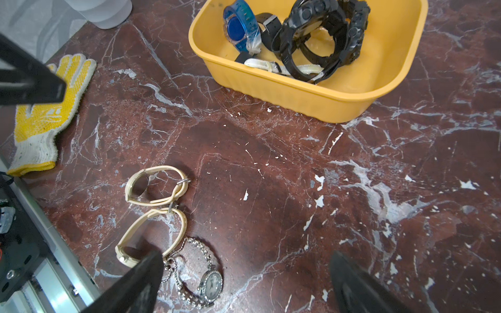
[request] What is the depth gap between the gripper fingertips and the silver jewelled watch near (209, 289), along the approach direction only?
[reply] Approximately 4.3cm
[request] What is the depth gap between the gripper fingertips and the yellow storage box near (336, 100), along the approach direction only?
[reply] Approximately 11.3cm
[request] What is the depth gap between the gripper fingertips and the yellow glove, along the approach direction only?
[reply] Approximately 23.4cm
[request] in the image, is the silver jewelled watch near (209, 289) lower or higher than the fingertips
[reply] Lower
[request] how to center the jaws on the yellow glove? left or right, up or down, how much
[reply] Left by 35.2cm, then up by 0.6cm
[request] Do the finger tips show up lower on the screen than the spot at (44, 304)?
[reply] No
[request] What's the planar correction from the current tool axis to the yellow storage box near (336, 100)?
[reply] Right by 8.7cm, then up by 5.8cm
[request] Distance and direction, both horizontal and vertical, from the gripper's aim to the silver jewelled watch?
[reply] Left by 3.7cm, then down by 10.6cm
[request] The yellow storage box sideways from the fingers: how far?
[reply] Right by 8.7cm
